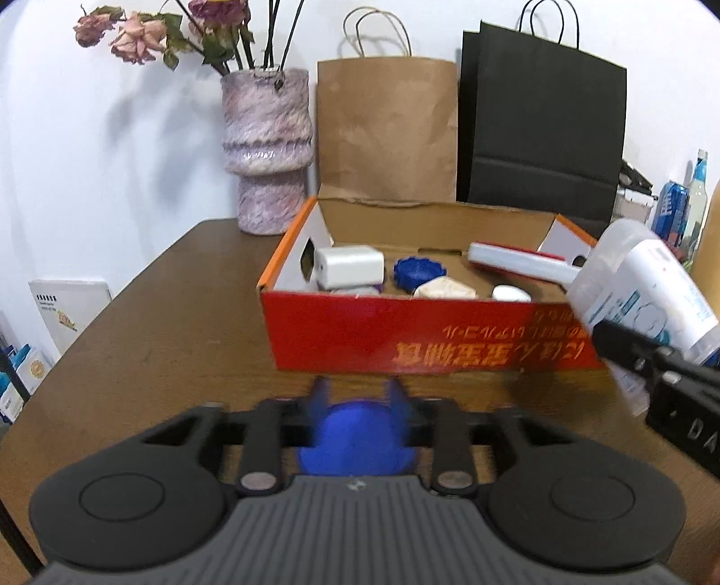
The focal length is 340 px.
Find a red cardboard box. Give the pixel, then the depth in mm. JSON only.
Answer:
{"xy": [404, 333], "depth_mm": 213}

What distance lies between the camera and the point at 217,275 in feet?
1.20

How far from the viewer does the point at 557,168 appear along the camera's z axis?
38.5 centimetres

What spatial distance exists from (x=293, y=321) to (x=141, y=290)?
0.25 metres

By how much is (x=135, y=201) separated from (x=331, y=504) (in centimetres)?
71.4

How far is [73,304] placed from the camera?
0.69 meters

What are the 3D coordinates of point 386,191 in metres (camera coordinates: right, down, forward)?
(0.040, -0.156, 0.459)

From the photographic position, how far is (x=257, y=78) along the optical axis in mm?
334

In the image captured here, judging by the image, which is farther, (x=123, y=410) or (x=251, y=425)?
(x=123, y=410)

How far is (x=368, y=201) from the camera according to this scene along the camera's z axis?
39.1cm

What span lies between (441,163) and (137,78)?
573mm

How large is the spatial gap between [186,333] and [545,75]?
0.53 m

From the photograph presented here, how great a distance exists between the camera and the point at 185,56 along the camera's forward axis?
1.343ft

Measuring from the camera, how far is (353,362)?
0.23 m

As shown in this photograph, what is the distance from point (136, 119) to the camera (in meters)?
0.46

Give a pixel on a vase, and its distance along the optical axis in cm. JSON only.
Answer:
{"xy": [268, 149], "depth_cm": 38.9}

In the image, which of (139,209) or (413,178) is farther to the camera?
(139,209)

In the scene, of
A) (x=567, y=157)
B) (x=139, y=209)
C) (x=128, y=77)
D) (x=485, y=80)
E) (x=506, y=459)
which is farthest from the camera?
(x=139, y=209)

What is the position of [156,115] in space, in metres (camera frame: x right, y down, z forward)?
(-0.368, -0.338, 0.464)
